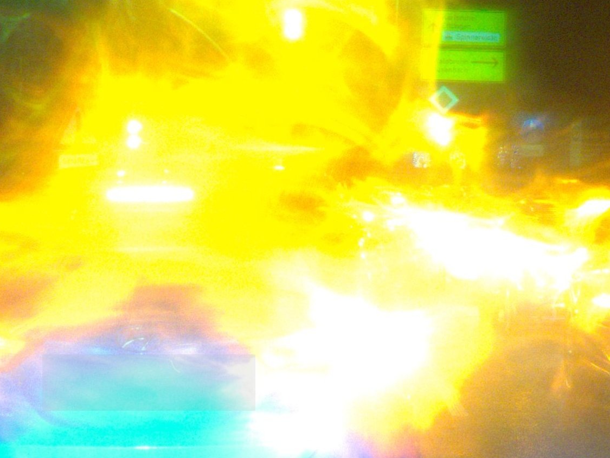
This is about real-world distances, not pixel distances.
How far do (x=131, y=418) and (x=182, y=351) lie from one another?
25 centimetres

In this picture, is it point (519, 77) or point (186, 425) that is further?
point (519, 77)

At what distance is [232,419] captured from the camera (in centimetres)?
560

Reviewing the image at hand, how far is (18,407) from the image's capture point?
18.5ft

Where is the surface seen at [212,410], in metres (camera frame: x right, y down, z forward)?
(-0.28, 0.54, 5.61)

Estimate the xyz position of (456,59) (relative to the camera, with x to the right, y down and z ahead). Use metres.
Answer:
(4.05, -4.51, 49.69)

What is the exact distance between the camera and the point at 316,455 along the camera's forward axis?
563 centimetres

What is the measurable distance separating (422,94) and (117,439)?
44.6m

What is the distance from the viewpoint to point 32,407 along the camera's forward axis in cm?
564

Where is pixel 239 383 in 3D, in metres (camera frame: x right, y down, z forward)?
(-0.20, 0.47, 5.66)

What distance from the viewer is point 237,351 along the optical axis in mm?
5655

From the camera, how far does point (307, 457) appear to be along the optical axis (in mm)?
5634

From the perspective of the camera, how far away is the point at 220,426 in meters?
5.60

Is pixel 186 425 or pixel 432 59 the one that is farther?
pixel 432 59

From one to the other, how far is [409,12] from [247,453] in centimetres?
4467

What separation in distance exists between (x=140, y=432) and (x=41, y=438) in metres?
0.30

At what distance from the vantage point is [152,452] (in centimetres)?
561

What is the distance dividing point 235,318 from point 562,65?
147ft

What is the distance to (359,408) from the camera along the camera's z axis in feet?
18.5

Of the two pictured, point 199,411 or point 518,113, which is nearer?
point 199,411

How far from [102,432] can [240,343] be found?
0.49m
